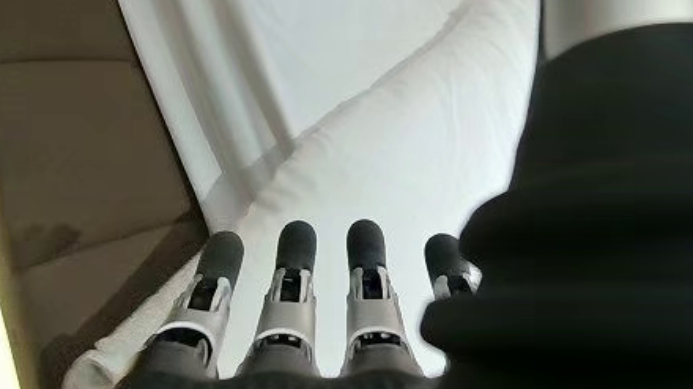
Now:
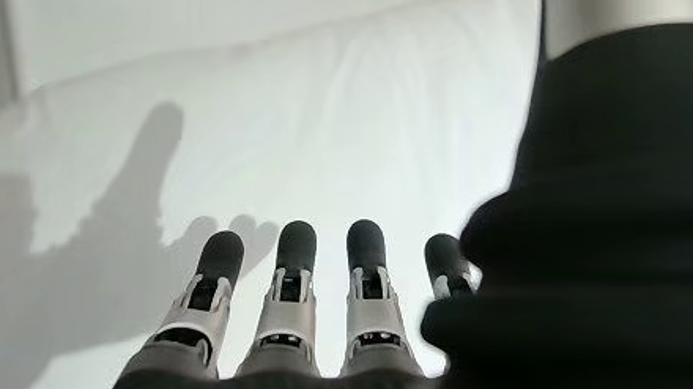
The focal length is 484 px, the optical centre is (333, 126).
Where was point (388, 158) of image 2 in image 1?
[492, 156]
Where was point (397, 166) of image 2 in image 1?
[497, 160]
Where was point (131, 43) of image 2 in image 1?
[323, 97]
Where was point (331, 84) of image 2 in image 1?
[452, 113]
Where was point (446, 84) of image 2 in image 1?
[504, 100]
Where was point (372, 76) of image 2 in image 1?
[469, 104]
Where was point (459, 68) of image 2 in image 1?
[507, 87]
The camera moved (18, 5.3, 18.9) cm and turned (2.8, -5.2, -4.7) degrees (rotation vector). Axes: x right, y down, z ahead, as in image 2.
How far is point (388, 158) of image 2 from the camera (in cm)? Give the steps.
Same point in image 1: (492, 156)
Lens distortion: small
Corrected for the turn = (492, 156) rotated by (-2.8, 5.2, 4.7) degrees = (539, 197)
Disparity in x = 539 - 388 = 151 px
Pixels from centre = 539 - 333 = 206 px
Depth = (focal length · move right - pixels from centre · move ahead) / disparity = (484 · 18 - 206 · 18.9) / 151 = (8712 - 3893.4) / 151 = 4818.6 / 151 = 31.9 cm
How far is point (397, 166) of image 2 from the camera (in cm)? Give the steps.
Same point in image 1: (497, 160)
Lens distortion: small
Corrected for the turn = (497, 160) rotated by (-2.8, 5.2, 4.7) degrees = (544, 201)
Disparity in x = 544 - 397 = 147 px
Pixels from centre = 544 - 333 = 211 px
Depth = (focal length · move right - pixels from centre · move ahead) / disparity = (484 · 18 - 211 · 18.9) / 147 = (8712 - 3987.9) / 147 = 4724.1 / 147 = 32.1 cm
